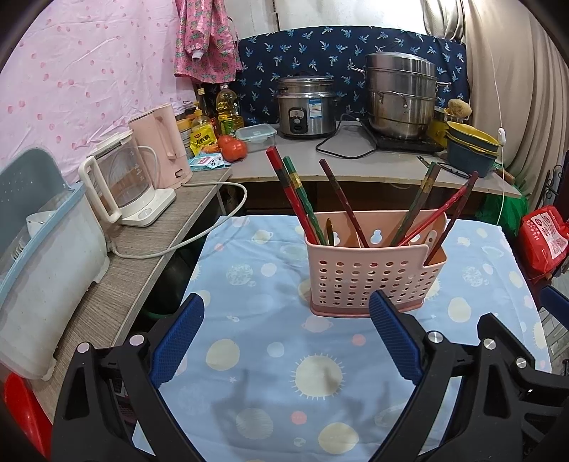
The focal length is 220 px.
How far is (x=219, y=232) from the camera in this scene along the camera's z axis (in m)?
0.487

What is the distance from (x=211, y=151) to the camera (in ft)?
2.465

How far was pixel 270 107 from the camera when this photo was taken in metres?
1.044

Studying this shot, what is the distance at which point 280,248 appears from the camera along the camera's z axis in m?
0.436

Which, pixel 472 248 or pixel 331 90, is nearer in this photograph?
pixel 472 248

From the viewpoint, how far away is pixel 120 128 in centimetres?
54.5

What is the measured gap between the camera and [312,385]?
23.1 cm

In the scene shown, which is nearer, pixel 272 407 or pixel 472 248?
pixel 272 407

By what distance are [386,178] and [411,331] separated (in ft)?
1.864

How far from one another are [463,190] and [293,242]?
32.6 centimetres

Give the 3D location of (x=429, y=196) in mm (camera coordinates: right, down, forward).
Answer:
(547, -128, 689)

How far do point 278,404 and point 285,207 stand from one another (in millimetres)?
673

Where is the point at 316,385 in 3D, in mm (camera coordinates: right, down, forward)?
(41, 201, 230)

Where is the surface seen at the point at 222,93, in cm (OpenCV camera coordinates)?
(-26.5, -58.6, 77.5)

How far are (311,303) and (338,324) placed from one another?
2.08 inches

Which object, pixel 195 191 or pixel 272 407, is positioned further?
pixel 195 191

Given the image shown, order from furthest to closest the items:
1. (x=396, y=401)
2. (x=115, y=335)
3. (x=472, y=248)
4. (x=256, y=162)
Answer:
(x=256, y=162) > (x=472, y=248) > (x=115, y=335) > (x=396, y=401)

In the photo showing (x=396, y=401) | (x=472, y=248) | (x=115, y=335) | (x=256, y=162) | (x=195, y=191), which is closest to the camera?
(x=396, y=401)

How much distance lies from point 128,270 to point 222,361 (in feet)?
0.835

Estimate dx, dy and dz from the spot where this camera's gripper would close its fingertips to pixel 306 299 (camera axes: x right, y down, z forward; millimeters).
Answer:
(35, 76, 209)

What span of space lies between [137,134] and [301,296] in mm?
560

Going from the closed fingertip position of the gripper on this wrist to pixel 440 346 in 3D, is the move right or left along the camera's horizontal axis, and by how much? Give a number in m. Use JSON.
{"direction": "right", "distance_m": 0.057}

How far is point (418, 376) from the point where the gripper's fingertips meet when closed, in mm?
92

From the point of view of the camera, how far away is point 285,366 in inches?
10.10

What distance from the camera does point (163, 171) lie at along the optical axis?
52.9 cm

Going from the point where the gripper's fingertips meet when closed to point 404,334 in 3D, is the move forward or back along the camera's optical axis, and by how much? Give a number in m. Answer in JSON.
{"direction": "back", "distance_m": 0.060}

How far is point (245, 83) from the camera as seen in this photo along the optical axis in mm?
950
